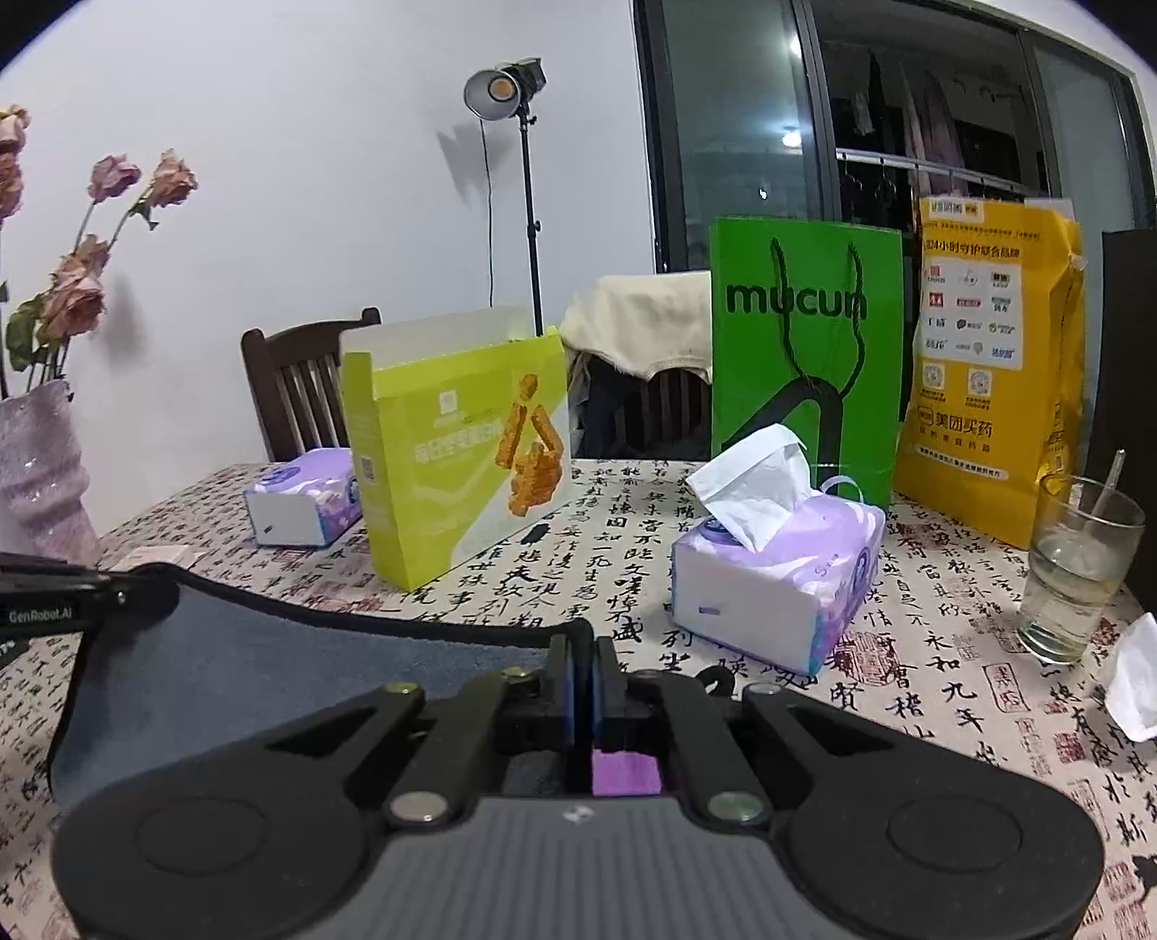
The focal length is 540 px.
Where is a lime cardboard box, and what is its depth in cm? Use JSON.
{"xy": [455, 403], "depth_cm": 38.5}
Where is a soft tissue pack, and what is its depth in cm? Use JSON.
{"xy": [303, 504], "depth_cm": 45.2}
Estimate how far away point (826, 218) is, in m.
1.541
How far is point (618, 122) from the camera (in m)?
1.489
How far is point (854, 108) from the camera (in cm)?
204.3
